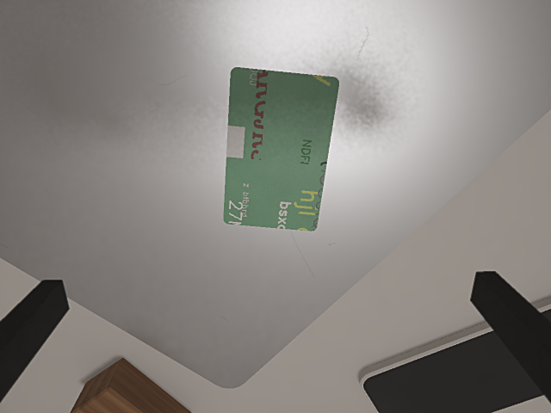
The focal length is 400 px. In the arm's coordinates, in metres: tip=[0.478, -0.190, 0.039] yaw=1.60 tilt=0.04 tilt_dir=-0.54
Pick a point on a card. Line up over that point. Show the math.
Card: at (277, 147)
Spot straight below the gripper: (273, 156)
Error right in the picture ≈ 0.002 m
Error up in the picture ≈ 0.005 m
Picture right, in the arm's axes = (cos(yaw), sin(yaw)) = (cos(1.60), sin(1.60)) = (-0.029, 1.000)
Picture up, in the arm's axes = (-sin(yaw), cos(yaw)) = (-1.000, -0.029)
Move = error right × picture right + error up × picture up = 0.002 × (-0.029, 1.000) + 0.005 × (-1.000, -0.029) = (-0.005, 0.002) m
New position = tip + move = (0.478, -0.190) + (-0.005, 0.002) = (0.473, -0.188) m
Distance to move = √((-0.005)² + 0.002²) = 0.005 m
Lined up already (within 0.02 m)? 0.005 < 0.02, so yes
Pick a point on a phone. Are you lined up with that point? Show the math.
Phone: at (452, 375)
Spot straight below the gripper: (273, 156)
Error right in the picture ≈ 0.119 m
Error up in the picture ≈ -0.152 m
Picture right, in the arm's axes = (cos(yaw), sin(yaw)) = (cos(1.60), sin(1.60)) = (-0.029, 1.000)
Picture up, in the arm's axes = (-sin(yaw), cos(yaw)) = (-1.000, -0.029)
Move = error right × picture right + error up × picture up = 0.119 × (-0.029, 1.000) + (-0.152) × (-1.000, -0.029) = (0.149, 0.123) m
New position = tip + move = (0.478, -0.190) + (0.149, 0.123) = (0.627, -0.067) m
Distance to move = √(0.149² + 0.123²) = 0.193 m
Lined up (within 0.02 m)? 0.193 ≥ 0.02, so no
